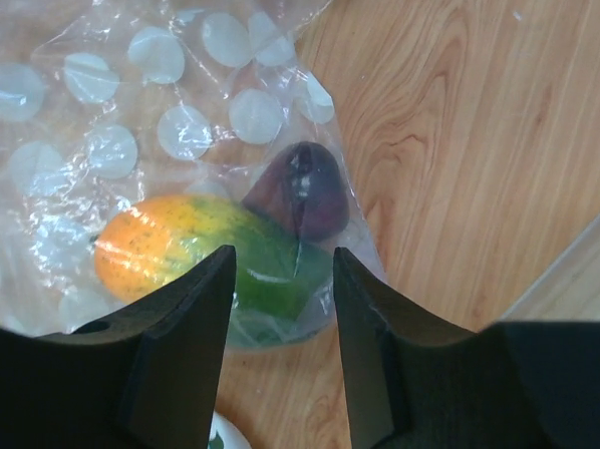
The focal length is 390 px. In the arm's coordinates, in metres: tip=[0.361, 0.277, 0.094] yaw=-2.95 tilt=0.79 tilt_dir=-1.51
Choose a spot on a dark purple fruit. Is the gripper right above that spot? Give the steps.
Dark purple fruit: pixel (299, 190)
Going straight down, the gripper lands at: (277, 243)
Gap right in the picture ≈ 0.012 m
Gap up in the picture ≈ 0.023 m
Picture right, in the arm's axes = (cos(yaw), sin(yaw)) = (cos(-2.95), sin(-2.95)) = (-0.982, -0.190)
Picture up, in the arm's axes = (-sin(yaw), cos(yaw)) = (0.190, -0.982)
Move = gap right × picture right + gap up × picture up = 0.012 × (-0.982, -0.190) + 0.023 × (0.190, -0.982) = (-0.007, -0.025) m
New position = tip + move = (0.361, 0.277) + (-0.007, -0.025) = (0.354, 0.252) m
Length of the move = √((-0.007)² + (-0.025)²) = 0.026 m
Lined up (within 0.02 m)? 0.026 ≥ 0.02, so no
